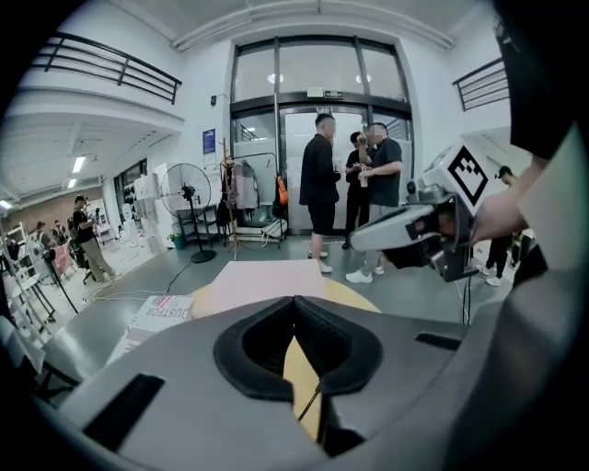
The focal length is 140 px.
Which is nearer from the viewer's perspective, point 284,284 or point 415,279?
point 284,284

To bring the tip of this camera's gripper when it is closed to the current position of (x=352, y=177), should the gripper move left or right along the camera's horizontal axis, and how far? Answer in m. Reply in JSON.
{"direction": "right", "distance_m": 0.869}

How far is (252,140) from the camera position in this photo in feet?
7.462

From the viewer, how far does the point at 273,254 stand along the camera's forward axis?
2058mm

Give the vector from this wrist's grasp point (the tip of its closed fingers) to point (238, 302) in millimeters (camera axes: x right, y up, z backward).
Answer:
(-134, -115, -184)

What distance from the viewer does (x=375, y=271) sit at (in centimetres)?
150.2

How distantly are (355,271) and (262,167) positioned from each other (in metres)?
2.241

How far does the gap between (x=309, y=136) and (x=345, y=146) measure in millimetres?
659

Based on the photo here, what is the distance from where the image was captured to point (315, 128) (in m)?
2.096

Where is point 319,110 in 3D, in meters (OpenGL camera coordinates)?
(0.485, 2.141, -1.976)

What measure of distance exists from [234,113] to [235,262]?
118.81 inches

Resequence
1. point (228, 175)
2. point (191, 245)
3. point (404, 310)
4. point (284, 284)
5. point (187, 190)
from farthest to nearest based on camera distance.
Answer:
1. point (191, 245)
2. point (228, 175)
3. point (187, 190)
4. point (404, 310)
5. point (284, 284)

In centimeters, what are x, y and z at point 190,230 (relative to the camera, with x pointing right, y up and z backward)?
(-209.5, 1.6, -249.3)

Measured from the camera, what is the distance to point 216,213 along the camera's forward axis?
2262 millimetres

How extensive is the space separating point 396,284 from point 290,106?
3.191 m

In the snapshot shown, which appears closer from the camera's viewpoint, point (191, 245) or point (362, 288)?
point (362, 288)

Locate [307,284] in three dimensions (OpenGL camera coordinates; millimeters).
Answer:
(41, -142, -351)

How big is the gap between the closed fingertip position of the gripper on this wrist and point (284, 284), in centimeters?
26.4

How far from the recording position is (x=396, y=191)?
3.625 ft

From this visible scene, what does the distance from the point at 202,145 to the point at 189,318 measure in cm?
292.8

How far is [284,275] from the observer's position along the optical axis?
1.302ft

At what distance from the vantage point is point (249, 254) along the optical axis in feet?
6.788

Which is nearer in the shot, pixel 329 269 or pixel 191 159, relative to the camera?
pixel 329 269

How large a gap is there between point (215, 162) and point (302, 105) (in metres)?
1.865

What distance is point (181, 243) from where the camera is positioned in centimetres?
221.5

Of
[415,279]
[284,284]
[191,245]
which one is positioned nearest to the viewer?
[284,284]

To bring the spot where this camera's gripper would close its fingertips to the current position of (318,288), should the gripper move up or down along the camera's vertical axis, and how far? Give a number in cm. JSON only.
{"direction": "down", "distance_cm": 9.1}
